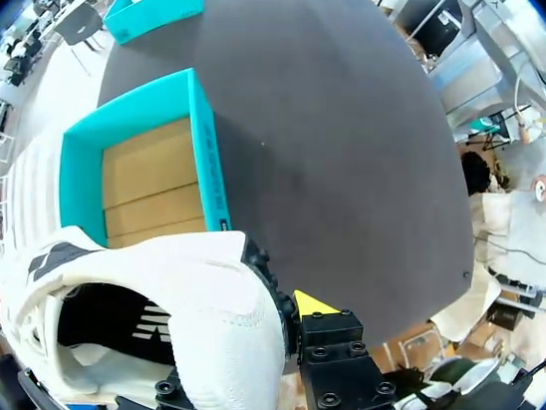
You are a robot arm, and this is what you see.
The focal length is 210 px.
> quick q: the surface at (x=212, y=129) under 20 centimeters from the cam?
no
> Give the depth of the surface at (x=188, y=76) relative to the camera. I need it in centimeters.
Maybe 25.1 centimeters.
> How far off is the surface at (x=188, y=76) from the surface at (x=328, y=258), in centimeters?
It comes to 39.5 centimeters.
